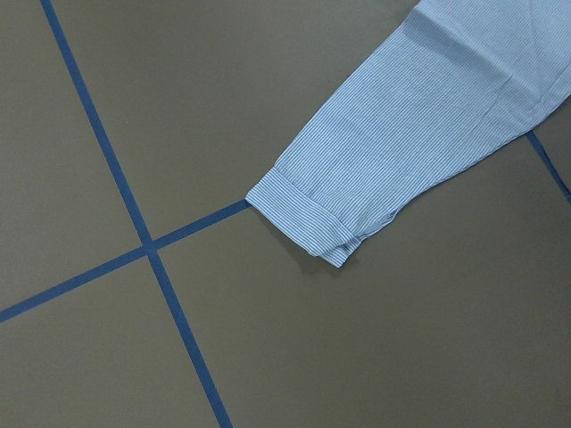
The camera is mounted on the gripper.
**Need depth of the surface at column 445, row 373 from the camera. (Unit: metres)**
Around 0.379 metres.

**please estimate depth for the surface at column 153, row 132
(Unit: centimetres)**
It's about 42.3 centimetres away.

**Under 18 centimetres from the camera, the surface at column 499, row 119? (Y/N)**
N.

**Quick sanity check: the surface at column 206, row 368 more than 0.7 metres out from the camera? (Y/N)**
N.

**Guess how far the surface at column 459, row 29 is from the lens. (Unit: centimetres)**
Maybe 44.7 centimetres.

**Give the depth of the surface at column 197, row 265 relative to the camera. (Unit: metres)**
Around 0.395 metres.

